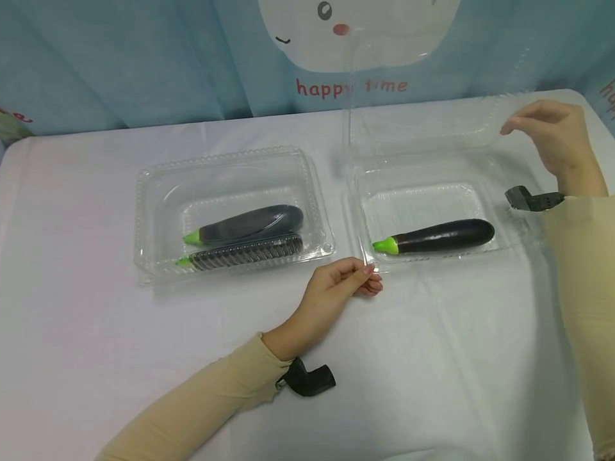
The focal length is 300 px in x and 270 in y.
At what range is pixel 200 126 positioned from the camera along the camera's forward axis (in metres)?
0.534

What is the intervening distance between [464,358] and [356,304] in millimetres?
149

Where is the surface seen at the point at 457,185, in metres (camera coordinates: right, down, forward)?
(0.234, -0.078, 0.445)

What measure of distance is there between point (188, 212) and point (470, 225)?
0.395 metres

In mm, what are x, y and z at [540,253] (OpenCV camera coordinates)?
(324, 36, 386)

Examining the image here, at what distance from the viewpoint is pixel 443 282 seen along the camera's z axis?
0.389m

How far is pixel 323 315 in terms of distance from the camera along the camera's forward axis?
0.306m

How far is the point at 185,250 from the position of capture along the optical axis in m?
0.416

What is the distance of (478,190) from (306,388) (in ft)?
1.263

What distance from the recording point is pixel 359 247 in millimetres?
414

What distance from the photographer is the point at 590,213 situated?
300 millimetres

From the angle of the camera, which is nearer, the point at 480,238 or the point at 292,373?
the point at 292,373

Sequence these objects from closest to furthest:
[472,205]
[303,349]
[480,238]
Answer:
[303,349]
[480,238]
[472,205]

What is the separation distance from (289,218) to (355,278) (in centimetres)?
12.9

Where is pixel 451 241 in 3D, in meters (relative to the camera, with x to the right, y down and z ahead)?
(0.195, 0.016, 0.386)

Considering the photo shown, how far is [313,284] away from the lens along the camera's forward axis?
328 mm

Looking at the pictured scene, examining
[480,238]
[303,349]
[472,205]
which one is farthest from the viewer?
[472,205]

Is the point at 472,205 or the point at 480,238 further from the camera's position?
the point at 472,205

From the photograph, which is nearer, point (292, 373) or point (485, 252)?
point (292, 373)

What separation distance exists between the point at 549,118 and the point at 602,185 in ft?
0.370

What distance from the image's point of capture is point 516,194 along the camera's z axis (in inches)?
14.55

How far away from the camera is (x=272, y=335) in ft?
1.018

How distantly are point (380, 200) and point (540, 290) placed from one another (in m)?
0.255
